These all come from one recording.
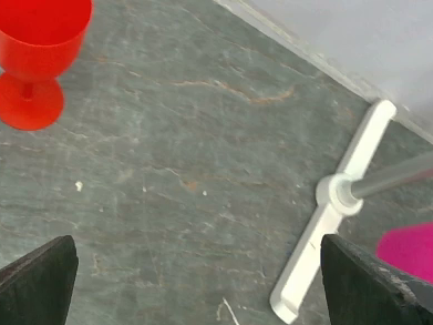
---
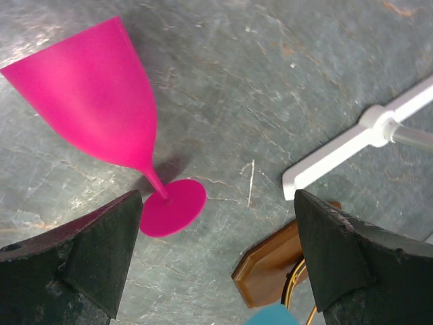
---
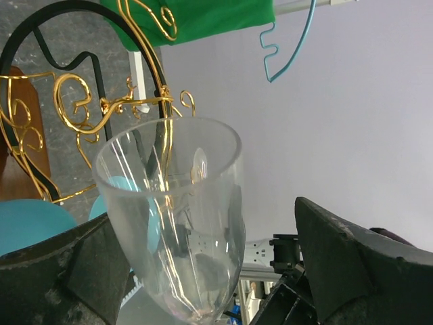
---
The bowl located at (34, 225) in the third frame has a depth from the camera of 24 centimeters.
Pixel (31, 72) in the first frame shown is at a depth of 35 centimeters.
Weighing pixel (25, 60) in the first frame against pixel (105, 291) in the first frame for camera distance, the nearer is pixel (25, 60) in the first frame.
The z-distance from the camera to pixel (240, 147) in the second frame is 32 centimeters.
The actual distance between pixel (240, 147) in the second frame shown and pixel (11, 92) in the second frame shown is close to 23 centimeters.
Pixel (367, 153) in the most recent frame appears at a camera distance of 76 centimeters.
